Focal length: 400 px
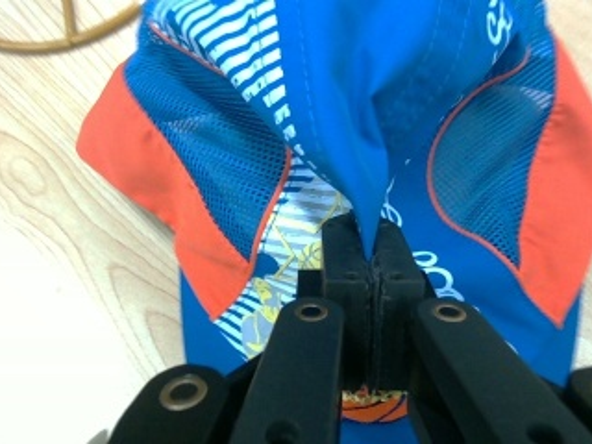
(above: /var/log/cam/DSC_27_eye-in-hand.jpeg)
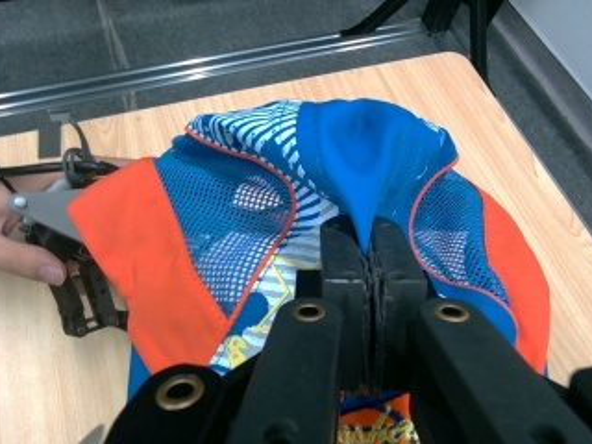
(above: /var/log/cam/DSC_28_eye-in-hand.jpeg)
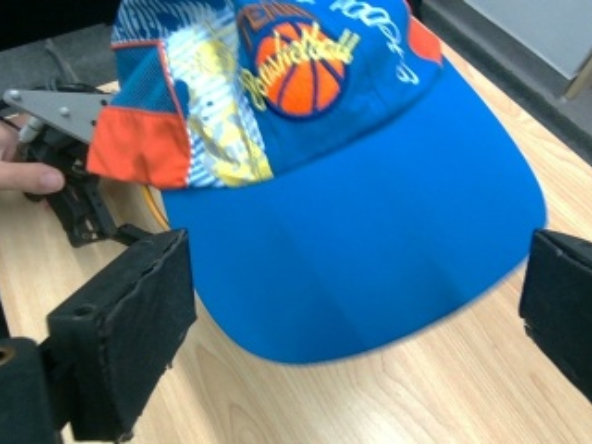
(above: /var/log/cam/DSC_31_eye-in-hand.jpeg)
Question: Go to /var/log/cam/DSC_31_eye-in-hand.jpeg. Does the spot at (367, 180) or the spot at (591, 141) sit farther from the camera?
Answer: spot at (591, 141)

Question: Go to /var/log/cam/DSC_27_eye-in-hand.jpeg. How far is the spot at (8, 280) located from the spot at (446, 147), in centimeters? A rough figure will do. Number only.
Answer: 21

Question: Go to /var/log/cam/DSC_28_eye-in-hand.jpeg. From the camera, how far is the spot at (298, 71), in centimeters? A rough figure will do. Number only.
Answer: 135

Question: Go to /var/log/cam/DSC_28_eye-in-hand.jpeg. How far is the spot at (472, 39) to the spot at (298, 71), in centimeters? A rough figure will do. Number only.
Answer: 57

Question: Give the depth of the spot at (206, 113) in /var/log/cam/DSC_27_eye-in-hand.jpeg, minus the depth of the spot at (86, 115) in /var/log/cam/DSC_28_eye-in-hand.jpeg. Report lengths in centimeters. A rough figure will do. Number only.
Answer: -109

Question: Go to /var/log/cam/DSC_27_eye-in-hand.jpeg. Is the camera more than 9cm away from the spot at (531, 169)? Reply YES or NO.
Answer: YES

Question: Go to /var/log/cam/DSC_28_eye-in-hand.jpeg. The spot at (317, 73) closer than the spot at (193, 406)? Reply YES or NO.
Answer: NO

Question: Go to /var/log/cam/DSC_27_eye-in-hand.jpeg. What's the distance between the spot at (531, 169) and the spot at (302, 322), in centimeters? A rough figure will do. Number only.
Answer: 14

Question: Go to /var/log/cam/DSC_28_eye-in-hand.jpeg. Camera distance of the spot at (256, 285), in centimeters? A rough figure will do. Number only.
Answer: 13

